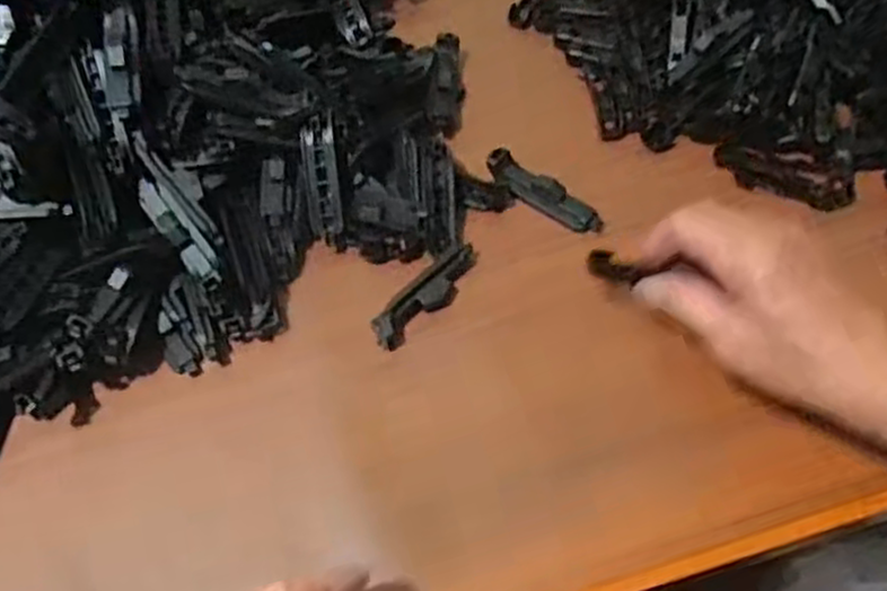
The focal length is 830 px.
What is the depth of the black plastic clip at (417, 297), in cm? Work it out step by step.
Edges: (376, 339), (476, 253)
True size ≈ 7.2 cm
Size in the image = √((476 - 376)² + (339 - 253)²) = 132 px
Distance from the camera = focal length × true size / size in the image = 830 × 7.2 / 132 = 45.3 cm
